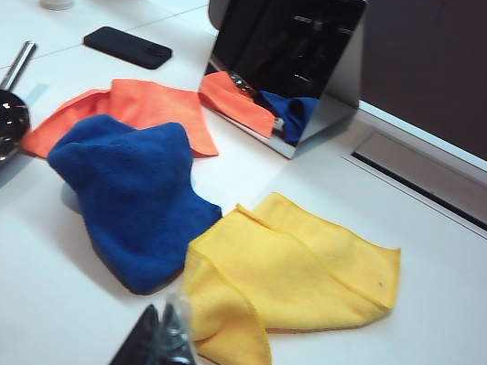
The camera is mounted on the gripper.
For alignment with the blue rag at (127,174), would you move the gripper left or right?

Left!

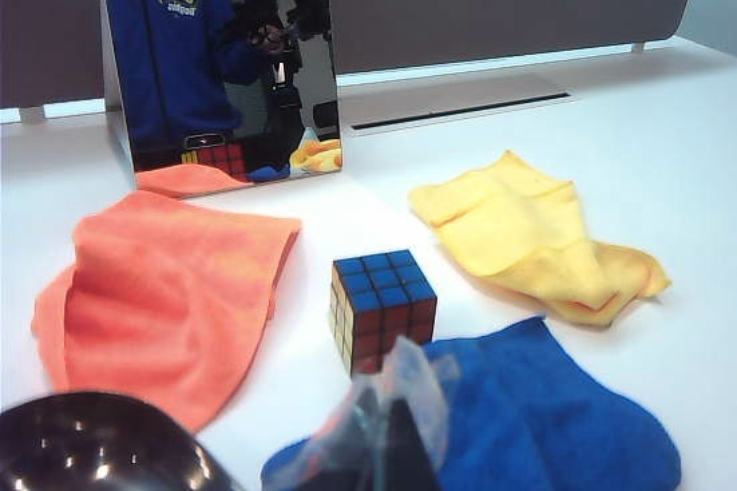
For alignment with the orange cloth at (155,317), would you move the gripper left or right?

Left!

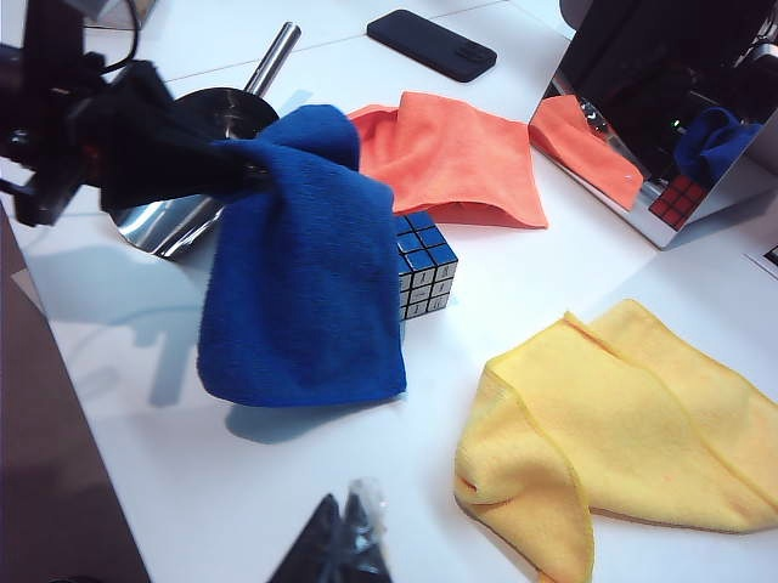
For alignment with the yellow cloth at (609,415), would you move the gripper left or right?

Right!

